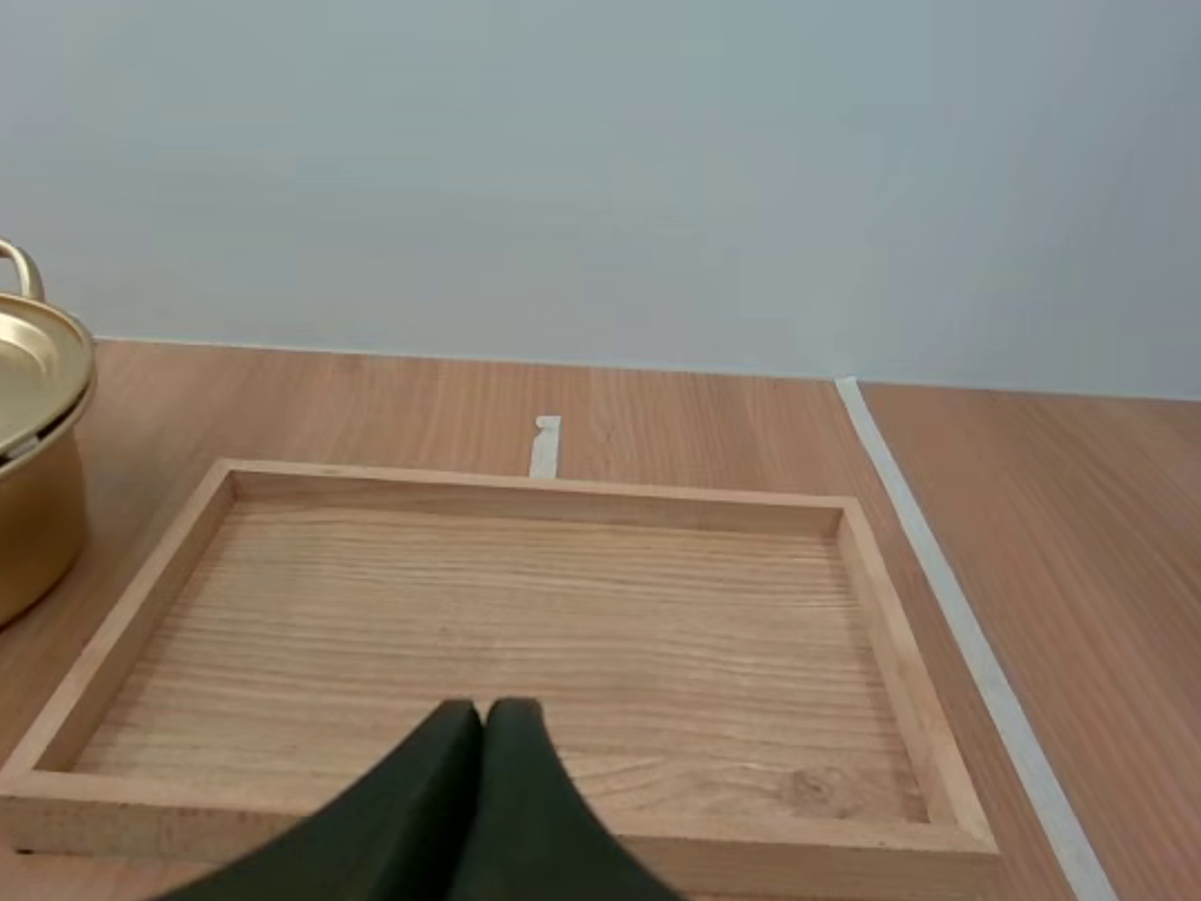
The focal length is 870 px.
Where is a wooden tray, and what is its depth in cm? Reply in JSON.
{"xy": [717, 652], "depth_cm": 29.4}
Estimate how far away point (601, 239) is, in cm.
43.8
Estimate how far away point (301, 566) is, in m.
0.318
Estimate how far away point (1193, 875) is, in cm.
24.2
